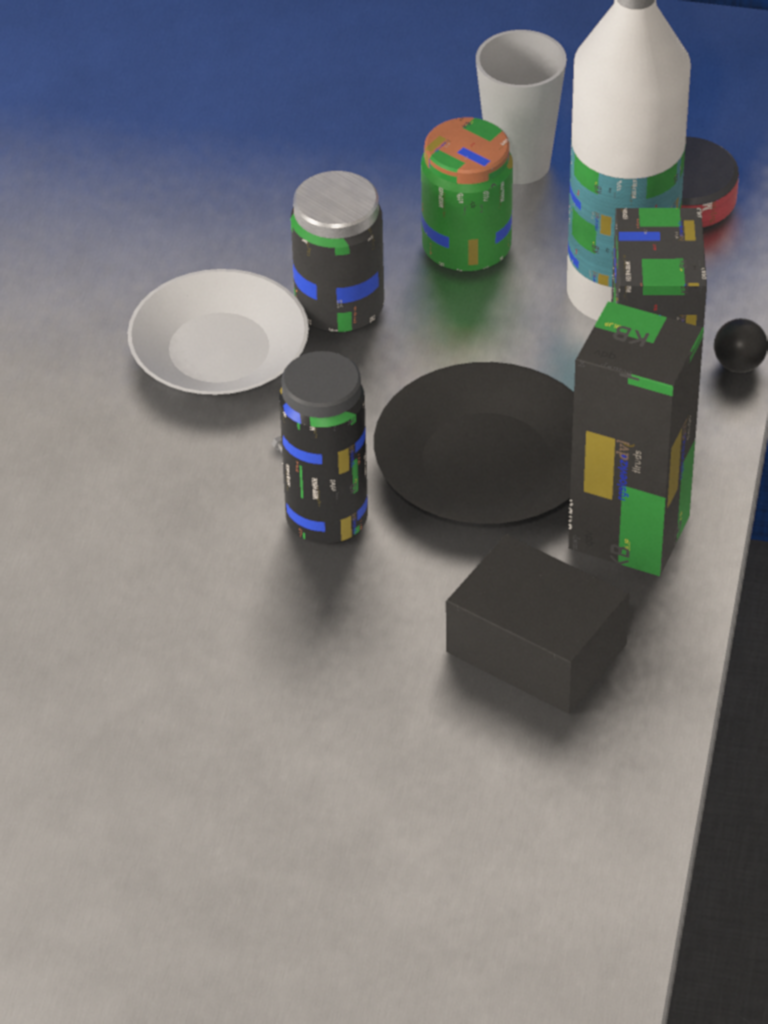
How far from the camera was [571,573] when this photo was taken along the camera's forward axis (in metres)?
2.370

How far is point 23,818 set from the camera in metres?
2.298

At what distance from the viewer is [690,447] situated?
2.413m

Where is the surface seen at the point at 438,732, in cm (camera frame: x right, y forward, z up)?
(3.9, 234.5, -15.8)

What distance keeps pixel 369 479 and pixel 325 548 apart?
78 mm

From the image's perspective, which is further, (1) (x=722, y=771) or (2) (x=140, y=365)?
(1) (x=722, y=771)

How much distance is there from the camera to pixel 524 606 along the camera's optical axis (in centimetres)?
234.9

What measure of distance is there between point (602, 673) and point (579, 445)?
166 millimetres

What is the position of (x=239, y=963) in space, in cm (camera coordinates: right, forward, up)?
(-9.7, 221.1, -30.4)

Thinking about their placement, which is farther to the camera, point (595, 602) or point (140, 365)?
point (140, 365)

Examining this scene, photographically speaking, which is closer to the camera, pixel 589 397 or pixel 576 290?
pixel 589 397

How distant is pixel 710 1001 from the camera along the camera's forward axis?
3047 mm

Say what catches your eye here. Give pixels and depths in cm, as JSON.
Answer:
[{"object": "ball", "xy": [740, 345], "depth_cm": 255.9}]

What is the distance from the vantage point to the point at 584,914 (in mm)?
2234

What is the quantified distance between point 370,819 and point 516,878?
113 mm

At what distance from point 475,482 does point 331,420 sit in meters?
0.177

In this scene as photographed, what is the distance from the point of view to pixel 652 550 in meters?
2.426

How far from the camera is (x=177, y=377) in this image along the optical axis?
8.470 feet
